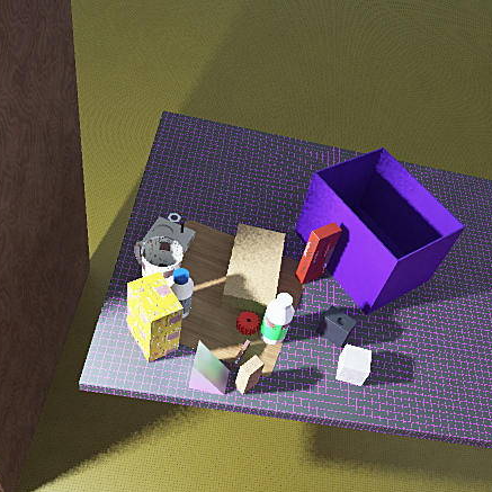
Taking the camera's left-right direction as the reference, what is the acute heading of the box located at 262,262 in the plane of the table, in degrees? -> Approx. 81°
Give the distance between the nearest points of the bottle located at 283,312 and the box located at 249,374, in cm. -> Approx. 8 cm
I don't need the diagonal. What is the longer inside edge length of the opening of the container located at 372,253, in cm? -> Approx. 26 cm
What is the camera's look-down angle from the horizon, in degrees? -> Approx. 49°
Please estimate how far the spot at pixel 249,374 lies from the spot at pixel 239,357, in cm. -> Approx. 8 cm
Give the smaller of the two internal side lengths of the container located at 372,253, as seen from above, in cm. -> Approx. 20 cm
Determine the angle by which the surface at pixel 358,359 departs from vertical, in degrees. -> Approx. 90°
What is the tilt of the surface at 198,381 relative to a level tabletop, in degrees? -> Approx. 89°
